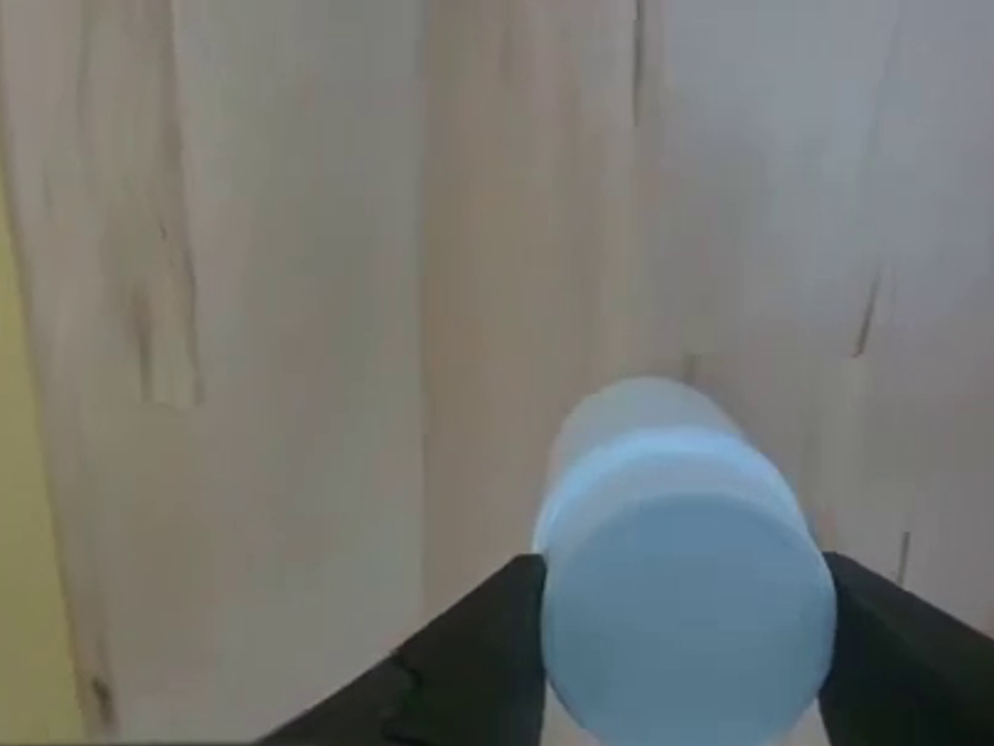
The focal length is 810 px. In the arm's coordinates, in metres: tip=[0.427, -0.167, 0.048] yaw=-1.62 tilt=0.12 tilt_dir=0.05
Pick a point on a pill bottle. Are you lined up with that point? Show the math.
Pill bottle: at (687, 604)
Going straight down, the gripper lands at: (682, 586)
Error right in the picture ≈ -0.001 m
Error up in the picture ≈ 0.005 m, after correcting for the viewing angle (in raw pixels, the point is below the landing spot)
Picture right, in the arm's axes = (cos(yaw), sin(yaw)) = (cos(-1.62), sin(-1.62)) = (-0.049, -0.999)
Picture up, in the arm's axes = (-sin(yaw), cos(yaw)) = (0.999, -0.049)
Move = error right × picture right + error up × picture up = -0.001 × (-0.049, -0.999) + 0.005 × (0.999, -0.049) = (0.005, 0.001) m
New position = tip + move = (0.427, -0.167) + (0.005, 0.001) = (0.432, -0.166) m
Distance to move = √(0.005² + 0.001²) = 0.005 m
Lined up (within 0.02 m)? 0.005 < 0.02, so yes
